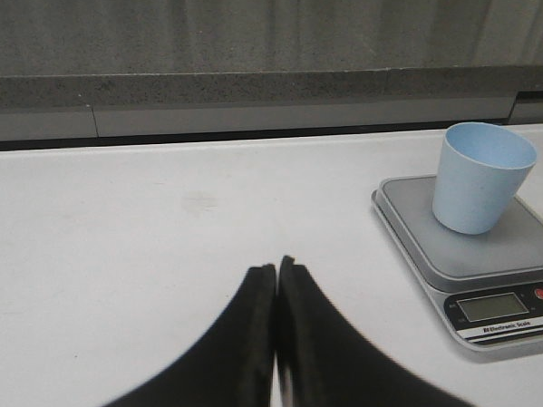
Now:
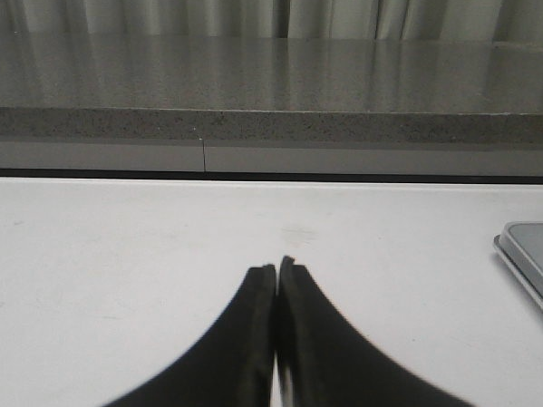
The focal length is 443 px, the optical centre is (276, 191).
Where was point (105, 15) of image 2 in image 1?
out of view
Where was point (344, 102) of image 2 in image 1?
[236, 60]
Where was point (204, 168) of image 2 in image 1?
[96, 133]
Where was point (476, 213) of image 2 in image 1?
[361, 165]
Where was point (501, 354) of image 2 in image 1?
[370, 303]
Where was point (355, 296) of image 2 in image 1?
[251, 262]
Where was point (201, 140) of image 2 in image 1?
[89, 106]
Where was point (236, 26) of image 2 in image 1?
out of view
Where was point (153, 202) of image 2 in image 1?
[44, 177]
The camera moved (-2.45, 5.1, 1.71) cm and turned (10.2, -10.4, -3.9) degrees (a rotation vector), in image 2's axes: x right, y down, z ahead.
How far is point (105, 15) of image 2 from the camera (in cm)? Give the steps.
In image 1: out of view, so can't triangulate
Depth by eye ≈ 109.3 cm
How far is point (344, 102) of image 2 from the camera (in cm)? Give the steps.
In image 1: (236, 60)
Lens distortion: small
With the camera's turn undone = (236, 60) rotated by (-10.2, 10.4, 3.9) degrees = (323, 143)
Shift in y = 143 - 102 = 41 px
Pixels from centre = 143 - 191 = -48 px
Depth = (focal length × move down - pixels from centre × move ahead) / shift = (443 × 5.1 - (-48) × 1.71) / 41 = (2259.3 - (-82.08)) / 41 = 2341.38 / 41 = 57.1 cm
